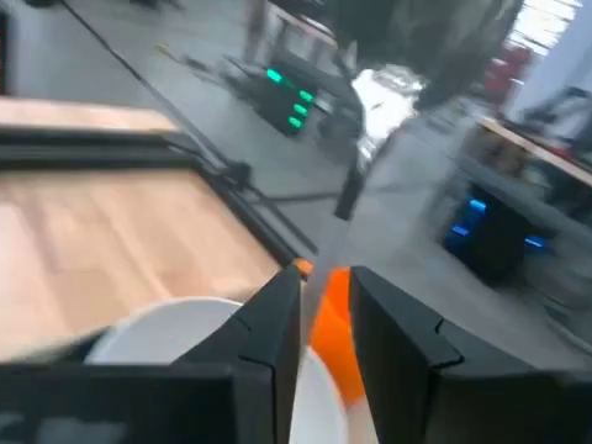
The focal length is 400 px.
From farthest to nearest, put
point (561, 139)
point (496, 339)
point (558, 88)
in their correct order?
point (558, 88), point (561, 139), point (496, 339)

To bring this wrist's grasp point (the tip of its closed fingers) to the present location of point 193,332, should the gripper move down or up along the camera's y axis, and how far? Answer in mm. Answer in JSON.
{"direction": "down", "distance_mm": 57}

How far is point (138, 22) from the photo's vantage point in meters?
4.308

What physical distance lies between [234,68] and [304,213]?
7.766ft

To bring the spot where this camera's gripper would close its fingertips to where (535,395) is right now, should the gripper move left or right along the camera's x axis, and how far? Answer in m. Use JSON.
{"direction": "right", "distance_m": 0.016}

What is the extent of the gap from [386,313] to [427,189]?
395.5cm

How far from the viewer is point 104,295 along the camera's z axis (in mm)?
347

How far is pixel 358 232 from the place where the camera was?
8.502 ft

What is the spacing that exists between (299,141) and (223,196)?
120.80 inches

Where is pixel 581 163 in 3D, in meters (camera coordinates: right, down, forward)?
(2.052, -0.422, 2.888)

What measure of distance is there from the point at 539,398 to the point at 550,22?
4.451m

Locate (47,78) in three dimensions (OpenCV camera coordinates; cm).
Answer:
(-159.9, -92.4, 250.1)

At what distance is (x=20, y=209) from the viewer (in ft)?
1.282

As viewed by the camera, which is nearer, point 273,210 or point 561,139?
point 273,210

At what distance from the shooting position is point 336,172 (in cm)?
327.9

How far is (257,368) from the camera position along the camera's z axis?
0.057 m

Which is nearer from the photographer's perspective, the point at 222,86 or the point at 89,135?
the point at 89,135

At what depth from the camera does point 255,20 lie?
4.186 meters

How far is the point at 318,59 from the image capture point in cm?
369.5

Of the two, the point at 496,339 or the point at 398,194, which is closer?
the point at 496,339

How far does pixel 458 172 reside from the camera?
3123 millimetres

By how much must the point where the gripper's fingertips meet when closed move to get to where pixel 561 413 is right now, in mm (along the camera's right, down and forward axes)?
(17, 0, -72)

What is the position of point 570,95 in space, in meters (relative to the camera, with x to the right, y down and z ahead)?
(2.341, -1.080, 3.421)

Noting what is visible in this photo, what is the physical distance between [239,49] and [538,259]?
3540 mm

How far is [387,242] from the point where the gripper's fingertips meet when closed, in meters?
2.603

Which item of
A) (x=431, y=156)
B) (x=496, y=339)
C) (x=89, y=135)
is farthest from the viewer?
(x=431, y=156)

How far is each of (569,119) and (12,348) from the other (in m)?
4.096
